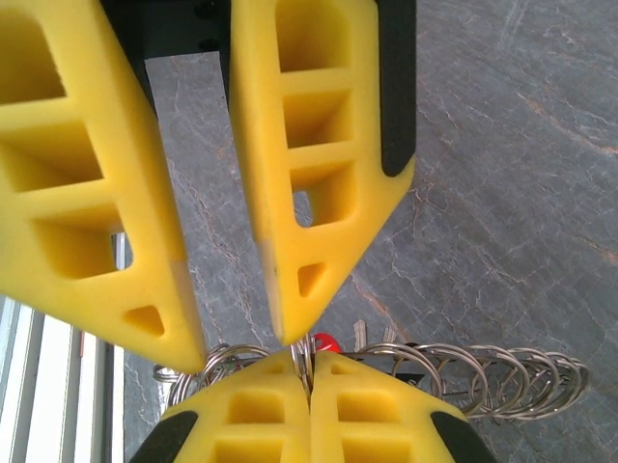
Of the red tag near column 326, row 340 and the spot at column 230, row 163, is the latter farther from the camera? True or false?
True
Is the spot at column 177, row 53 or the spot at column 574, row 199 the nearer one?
The spot at column 177, row 53
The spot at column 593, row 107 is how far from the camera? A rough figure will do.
36cm
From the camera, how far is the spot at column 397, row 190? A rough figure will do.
7cm
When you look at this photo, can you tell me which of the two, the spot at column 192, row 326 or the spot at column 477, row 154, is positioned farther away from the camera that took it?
The spot at column 477, row 154
